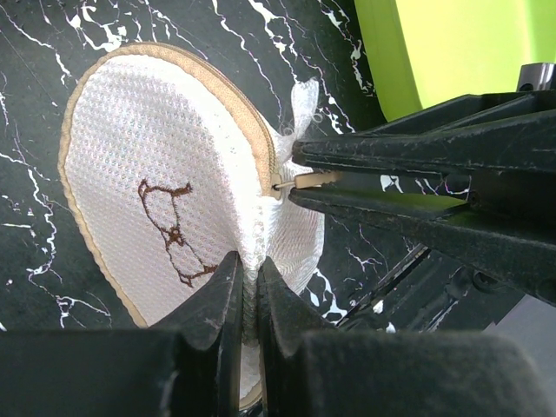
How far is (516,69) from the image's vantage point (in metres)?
0.459

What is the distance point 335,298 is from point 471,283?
0.570ft

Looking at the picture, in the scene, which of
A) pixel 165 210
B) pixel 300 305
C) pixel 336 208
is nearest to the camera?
pixel 300 305

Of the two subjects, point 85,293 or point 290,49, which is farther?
point 290,49

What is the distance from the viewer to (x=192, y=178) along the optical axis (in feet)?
0.460

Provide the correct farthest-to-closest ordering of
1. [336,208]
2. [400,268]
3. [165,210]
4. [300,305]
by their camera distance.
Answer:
[400,268]
[165,210]
[336,208]
[300,305]

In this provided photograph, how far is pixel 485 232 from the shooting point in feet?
0.339

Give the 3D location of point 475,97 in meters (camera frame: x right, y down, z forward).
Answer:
(0.074, -0.042, 0.145)

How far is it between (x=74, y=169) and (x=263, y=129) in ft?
0.353

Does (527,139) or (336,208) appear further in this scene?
(336,208)

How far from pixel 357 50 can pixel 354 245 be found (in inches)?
7.55

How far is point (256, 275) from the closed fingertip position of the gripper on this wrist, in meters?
0.025

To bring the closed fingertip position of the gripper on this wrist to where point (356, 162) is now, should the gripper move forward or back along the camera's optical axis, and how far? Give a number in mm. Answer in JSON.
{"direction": "back", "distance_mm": 32}

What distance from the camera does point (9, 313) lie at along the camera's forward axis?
0.850ft

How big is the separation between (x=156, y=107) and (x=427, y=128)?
103mm

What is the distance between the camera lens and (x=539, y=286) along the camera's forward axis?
100 millimetres

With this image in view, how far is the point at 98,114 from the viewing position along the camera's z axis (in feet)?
0.536

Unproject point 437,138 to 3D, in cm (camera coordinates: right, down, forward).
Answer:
(4.4, -1.9, 10.7)

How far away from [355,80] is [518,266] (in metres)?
0.308

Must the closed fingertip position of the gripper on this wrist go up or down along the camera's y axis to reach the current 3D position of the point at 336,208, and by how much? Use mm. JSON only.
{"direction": "up", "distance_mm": 20}

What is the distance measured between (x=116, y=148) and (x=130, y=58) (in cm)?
3.8

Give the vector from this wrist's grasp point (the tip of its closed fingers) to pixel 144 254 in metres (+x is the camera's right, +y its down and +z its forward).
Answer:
(-0.052, 0.002, 0.026)

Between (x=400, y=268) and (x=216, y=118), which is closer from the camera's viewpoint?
(x=216, y=118)

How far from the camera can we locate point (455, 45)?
422mm

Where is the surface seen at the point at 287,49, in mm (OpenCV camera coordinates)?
(8, -146, 346)

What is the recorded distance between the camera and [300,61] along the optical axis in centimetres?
35.1

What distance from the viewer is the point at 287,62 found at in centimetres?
34.6
